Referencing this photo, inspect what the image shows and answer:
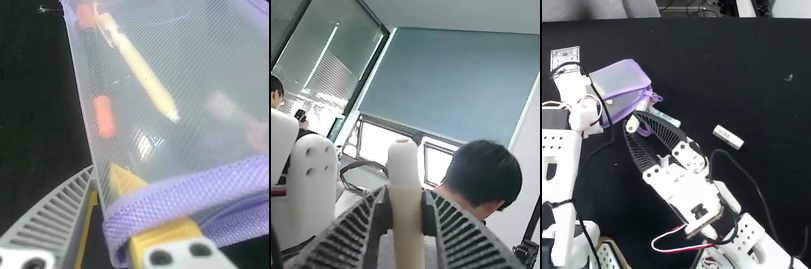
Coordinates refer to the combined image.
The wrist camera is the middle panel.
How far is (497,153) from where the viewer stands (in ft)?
2.278

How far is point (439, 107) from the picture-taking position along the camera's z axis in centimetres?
208.3

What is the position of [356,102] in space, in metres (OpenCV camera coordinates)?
(-0.406, -0.265, 2.603)

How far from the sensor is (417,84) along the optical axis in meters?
2.278

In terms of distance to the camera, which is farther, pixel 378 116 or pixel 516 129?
pixel 378 116

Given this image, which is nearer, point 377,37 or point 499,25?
point 499,25

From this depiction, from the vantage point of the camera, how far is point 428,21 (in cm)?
237.4

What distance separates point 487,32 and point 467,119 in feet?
2.206

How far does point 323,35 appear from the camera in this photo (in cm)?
248.9

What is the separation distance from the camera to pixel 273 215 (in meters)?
0.169

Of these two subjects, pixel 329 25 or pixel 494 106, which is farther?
pixel 329 25

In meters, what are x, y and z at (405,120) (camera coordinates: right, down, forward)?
(0.000, -0.097, 2.209)

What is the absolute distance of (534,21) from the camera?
71.63 inches

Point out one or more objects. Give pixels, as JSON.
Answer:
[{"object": "cream pen", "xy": [405, 164]}]

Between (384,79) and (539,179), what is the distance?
4.825 feet

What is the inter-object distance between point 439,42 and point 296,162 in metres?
2.322

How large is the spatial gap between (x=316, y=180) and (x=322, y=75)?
2.504 metres

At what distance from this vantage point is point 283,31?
2.304 m
